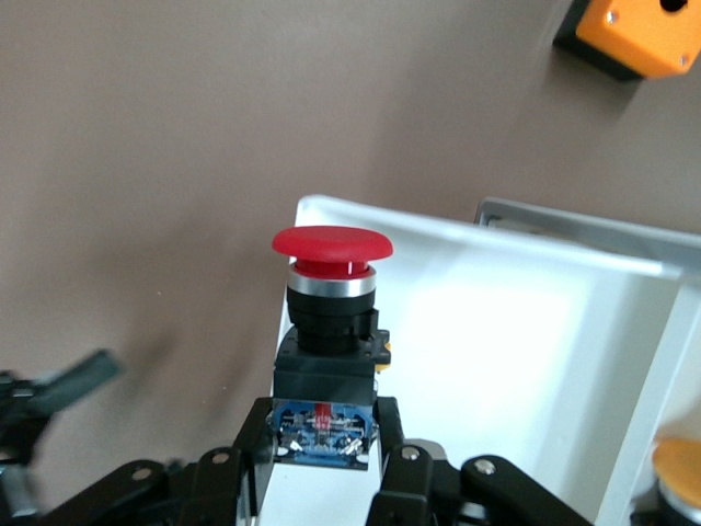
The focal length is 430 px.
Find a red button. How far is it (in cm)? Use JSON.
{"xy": [330, 252], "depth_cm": 13.1}
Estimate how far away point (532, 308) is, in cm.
27.2
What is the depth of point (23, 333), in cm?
37.7
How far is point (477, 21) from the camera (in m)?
0.340
